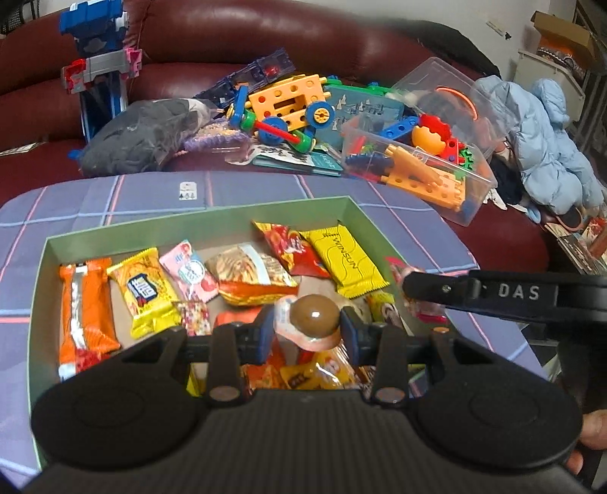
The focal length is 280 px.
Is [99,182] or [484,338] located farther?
[99,182]

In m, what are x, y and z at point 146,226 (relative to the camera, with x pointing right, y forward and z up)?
(-0.165, 0.259, 0.017)

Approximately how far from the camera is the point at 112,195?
0.35 m

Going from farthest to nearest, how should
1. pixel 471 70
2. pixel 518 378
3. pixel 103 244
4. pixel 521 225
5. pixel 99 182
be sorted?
pixel 471 70 > pixel 521 225 > pixel 99 182 > pixel 103 244 > pixel 518 378

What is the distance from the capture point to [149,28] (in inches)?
22.69

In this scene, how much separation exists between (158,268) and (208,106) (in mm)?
454

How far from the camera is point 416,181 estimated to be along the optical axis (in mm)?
617

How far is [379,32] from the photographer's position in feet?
2.45

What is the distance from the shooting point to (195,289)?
26.0cm

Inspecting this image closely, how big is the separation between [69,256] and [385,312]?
1.128 feet

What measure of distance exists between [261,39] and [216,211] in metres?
0.69

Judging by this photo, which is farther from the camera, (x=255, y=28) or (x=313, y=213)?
(x=255, y=28)

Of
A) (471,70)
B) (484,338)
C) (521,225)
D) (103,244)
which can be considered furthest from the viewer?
(471,70)

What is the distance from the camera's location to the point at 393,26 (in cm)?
78.2

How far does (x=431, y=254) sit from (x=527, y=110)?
2.442 ft

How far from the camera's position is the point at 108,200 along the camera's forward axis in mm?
340

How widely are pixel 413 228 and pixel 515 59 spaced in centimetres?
164.2

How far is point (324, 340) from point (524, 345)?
0.40 m

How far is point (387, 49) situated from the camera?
0.77 metres

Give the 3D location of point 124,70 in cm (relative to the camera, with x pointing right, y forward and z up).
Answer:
(-38.2, 41.6, 36.3)

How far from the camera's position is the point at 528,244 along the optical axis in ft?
2.26

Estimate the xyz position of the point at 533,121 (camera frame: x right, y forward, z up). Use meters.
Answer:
(0.776, 0.655, 0.414)

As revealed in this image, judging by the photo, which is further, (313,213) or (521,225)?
(521,225)
